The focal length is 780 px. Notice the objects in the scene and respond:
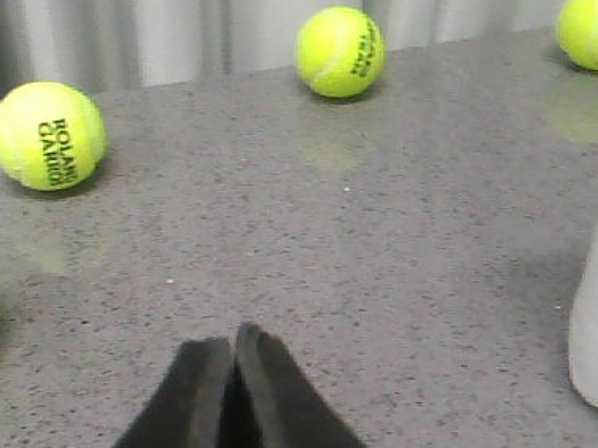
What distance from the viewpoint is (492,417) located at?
33.6 cm

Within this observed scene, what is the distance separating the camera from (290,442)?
0.282 feet

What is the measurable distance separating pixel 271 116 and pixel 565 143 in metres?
0.201

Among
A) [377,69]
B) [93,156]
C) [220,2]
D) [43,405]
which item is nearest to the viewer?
[43,405]

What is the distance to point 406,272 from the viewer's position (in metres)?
0.418

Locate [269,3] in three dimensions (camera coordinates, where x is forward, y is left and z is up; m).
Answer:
(0.622, 0.024, 0.176)

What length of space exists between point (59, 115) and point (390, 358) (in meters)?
0.235

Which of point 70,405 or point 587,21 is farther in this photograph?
point 587,21

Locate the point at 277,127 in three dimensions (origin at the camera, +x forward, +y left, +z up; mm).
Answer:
(556, 15, 69)

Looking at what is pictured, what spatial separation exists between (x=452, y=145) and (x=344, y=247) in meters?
0.143

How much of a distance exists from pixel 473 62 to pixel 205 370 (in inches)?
23.19

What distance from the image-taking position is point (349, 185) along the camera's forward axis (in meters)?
0.491

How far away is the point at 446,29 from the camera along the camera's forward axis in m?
0.679

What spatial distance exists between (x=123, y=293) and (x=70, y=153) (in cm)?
10.4

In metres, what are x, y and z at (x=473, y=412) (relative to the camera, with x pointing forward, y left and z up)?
(0.338, -0.072, -0.079)

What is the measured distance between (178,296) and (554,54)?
1.384 ft

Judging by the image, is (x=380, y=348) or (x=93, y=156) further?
(x=93, y=156)

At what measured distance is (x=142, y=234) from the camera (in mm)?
443

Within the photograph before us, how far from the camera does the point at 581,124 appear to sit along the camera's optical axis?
56.1 cm

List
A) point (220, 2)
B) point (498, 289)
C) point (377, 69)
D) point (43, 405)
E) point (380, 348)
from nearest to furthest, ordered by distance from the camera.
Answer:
point (43, 405) < point (380, 348) < point (498, 289) < point (377, 69) < point (220, 2)

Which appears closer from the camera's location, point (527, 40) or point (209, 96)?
point (209, 96)

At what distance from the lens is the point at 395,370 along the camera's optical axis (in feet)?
1.169

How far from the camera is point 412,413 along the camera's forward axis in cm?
33.5
